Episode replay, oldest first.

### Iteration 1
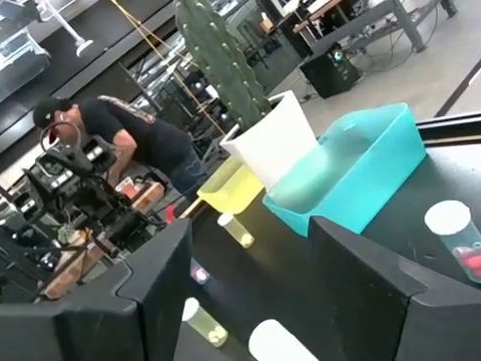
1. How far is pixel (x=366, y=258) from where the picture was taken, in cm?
7.7 centimeters
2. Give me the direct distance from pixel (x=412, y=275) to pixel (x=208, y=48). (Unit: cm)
45.4 centimeters
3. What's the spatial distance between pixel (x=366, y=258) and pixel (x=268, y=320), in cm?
28.9 centimeters

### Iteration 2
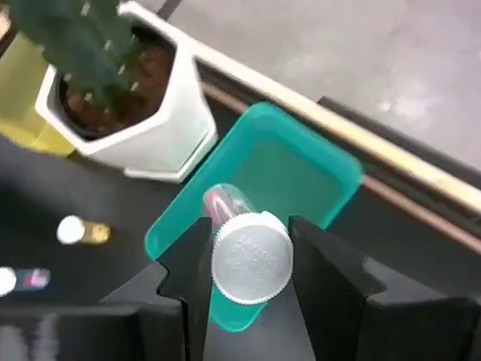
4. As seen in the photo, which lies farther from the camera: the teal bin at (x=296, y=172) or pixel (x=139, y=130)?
the teal bin at (x=296, y=172)
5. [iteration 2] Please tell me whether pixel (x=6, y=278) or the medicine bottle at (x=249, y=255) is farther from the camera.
pixel (x=6, y=278)

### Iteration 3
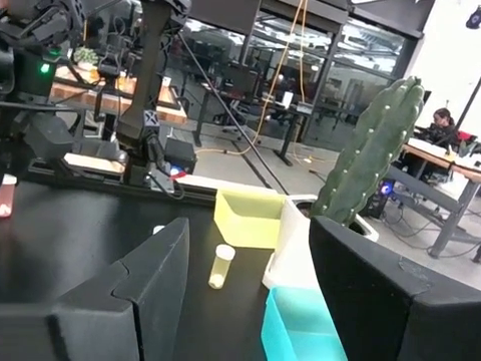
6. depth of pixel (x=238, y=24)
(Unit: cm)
415.7 centimeters
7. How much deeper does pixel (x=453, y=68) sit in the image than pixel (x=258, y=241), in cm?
375.0 centimeters
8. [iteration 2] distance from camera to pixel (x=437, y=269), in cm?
31.1 centimeters
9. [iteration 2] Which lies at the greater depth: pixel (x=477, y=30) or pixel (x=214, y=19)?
pixel (x=214, y=19)
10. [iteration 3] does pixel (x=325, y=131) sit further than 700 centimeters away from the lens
nope
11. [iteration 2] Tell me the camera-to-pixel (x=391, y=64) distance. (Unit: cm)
112.9 centimeters
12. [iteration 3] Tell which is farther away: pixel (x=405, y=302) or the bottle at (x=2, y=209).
the bottle at (x=2, y=209)
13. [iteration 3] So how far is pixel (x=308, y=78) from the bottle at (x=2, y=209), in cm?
453.6 centimeters
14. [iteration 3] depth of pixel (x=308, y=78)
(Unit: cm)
456.5 centimeters
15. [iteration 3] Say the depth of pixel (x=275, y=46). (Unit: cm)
434.2 centimeters
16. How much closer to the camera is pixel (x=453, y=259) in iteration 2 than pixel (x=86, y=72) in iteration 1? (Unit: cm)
338.3 centimeters
